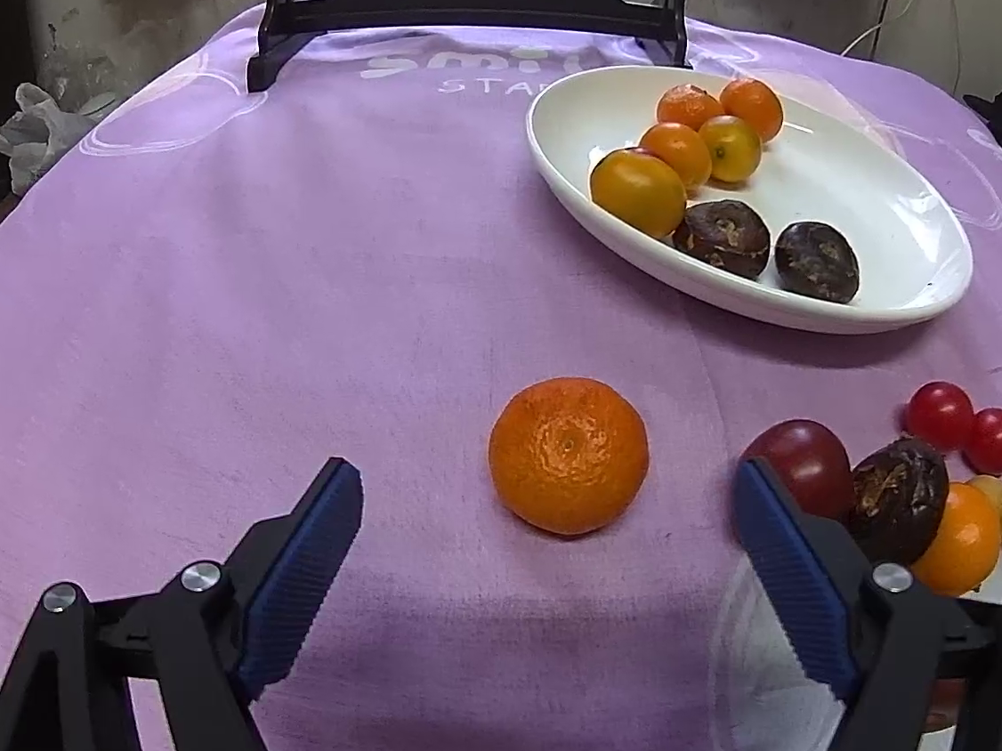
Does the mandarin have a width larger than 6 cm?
Nope.
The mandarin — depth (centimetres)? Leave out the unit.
13.8
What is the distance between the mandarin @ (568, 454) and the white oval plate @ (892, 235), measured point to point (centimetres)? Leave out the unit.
25.6
